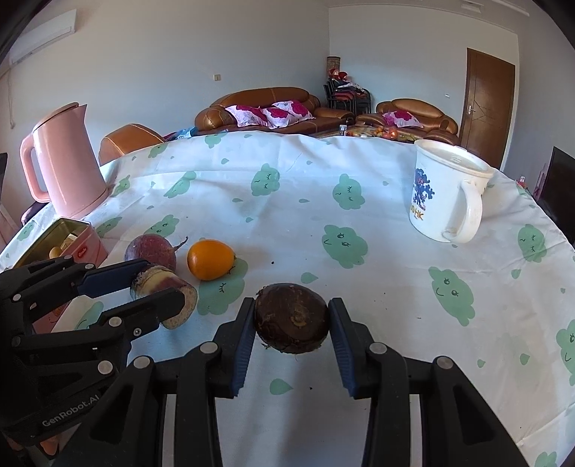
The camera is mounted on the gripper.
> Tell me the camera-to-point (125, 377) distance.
51 millimetres.
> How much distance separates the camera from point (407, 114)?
2653 millimetres.
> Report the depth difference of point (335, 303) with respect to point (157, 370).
46 millimetres.
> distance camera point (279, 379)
121 millimetres.
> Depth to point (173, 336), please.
145 millimetres.
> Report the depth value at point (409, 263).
196 millimetres.
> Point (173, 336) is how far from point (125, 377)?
103 millimetres.
